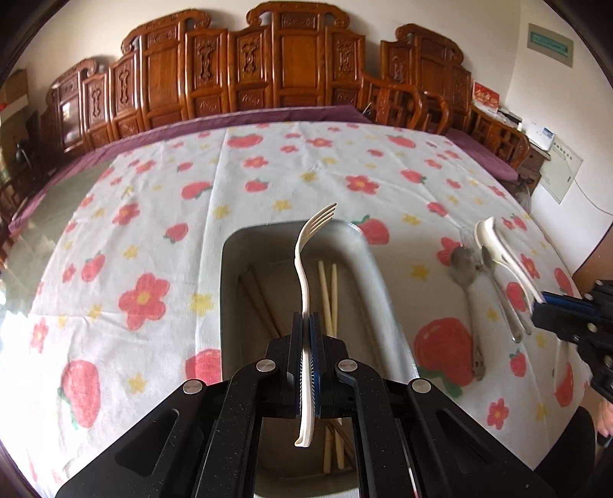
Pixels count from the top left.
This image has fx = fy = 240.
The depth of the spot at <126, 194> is 33 cm.
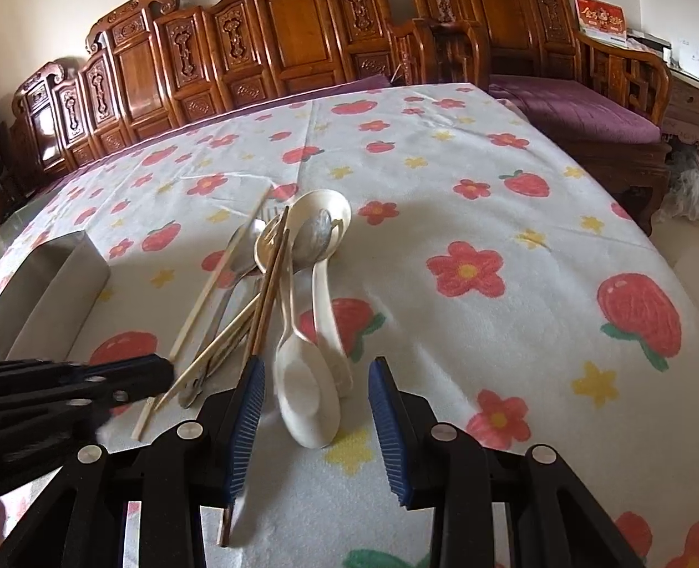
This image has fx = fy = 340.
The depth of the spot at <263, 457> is 16 cm.
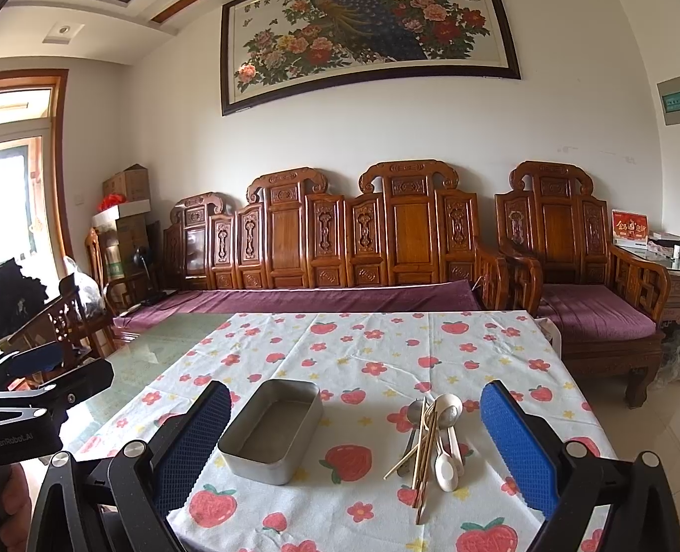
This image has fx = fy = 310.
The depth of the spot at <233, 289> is 185 cm.
